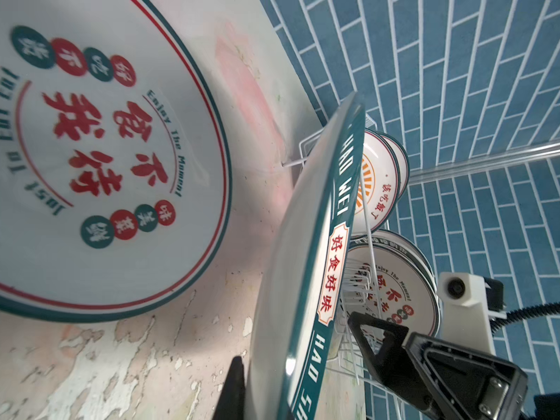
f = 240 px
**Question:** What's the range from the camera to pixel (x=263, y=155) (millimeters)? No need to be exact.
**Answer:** 341 millimetres.

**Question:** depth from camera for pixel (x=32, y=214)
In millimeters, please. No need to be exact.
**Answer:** 106 millimetres.

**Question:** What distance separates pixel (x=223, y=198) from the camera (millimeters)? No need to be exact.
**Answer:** 221 millimetres.

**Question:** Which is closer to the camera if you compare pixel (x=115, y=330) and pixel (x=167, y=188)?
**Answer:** Pixel (x=115, y=330).

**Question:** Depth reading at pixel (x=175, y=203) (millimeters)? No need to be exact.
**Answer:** 185 millimetres.

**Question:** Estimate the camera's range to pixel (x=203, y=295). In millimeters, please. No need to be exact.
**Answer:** 200 millimetres.

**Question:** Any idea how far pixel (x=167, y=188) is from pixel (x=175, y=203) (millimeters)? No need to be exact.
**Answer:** 13 millimetres.

